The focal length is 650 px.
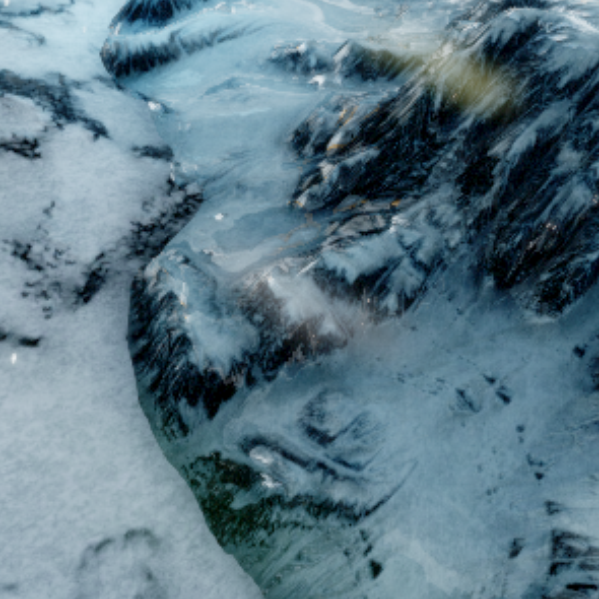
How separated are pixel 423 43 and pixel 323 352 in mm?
4098

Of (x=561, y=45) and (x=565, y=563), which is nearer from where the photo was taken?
(x=565, y=563)

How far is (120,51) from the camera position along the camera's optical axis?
766cm

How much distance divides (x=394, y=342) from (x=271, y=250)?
153 centimetres

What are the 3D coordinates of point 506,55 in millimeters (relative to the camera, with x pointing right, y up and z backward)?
(1714, 2016, -4951)

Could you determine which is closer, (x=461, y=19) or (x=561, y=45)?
(x=561, y=45)

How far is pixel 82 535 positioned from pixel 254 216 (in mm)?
2913

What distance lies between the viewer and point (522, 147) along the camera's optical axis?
462cm

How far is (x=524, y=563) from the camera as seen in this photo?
4.20 meters

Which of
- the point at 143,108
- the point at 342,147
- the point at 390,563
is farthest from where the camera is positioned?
the point at 143,108

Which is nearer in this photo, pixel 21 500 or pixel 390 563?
pixel 390 563

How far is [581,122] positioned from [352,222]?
204cm

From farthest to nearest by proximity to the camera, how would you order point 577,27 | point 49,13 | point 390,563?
point 49,13
point 577,27
point 390,563

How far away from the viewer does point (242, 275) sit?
19.0 ft

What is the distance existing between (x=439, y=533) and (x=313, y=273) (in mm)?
1934

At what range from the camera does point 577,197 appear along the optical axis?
4511 mm

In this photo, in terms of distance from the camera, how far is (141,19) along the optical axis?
832cm

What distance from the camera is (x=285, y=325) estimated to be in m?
4.95

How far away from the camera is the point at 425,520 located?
4474 mm

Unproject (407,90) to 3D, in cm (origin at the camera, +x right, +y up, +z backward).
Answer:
(101, 198, -581)

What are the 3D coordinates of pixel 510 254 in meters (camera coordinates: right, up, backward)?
(1.58, 0.34, -4.72)

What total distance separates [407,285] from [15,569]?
10.1ft

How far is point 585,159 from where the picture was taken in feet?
14.9
